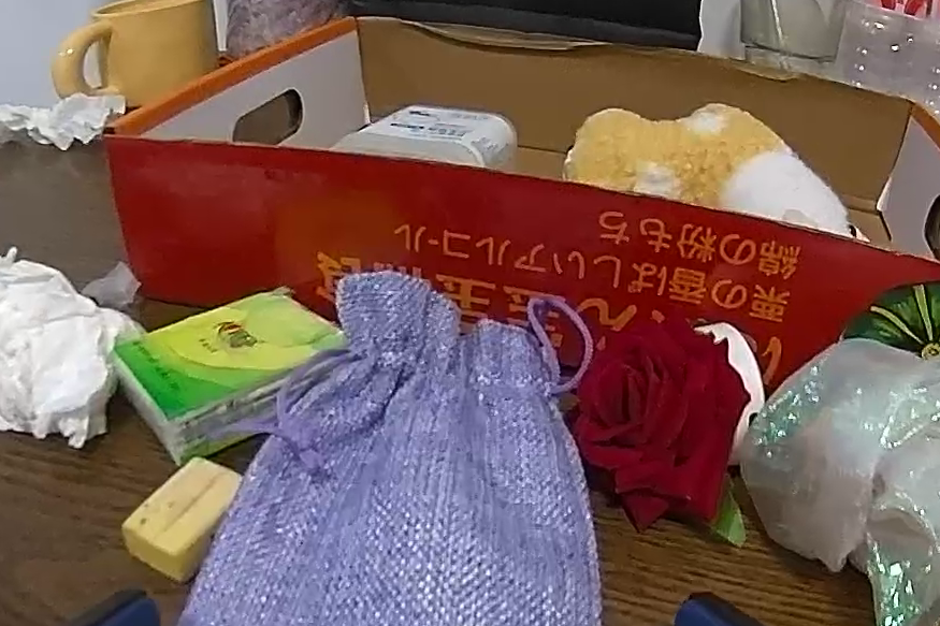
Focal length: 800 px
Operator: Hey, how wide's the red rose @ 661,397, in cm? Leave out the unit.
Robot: 4.3
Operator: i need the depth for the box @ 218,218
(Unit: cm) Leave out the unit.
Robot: 26.6
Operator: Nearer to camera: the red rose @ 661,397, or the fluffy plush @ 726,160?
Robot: red rose
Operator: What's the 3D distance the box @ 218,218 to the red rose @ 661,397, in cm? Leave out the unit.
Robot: 16.2
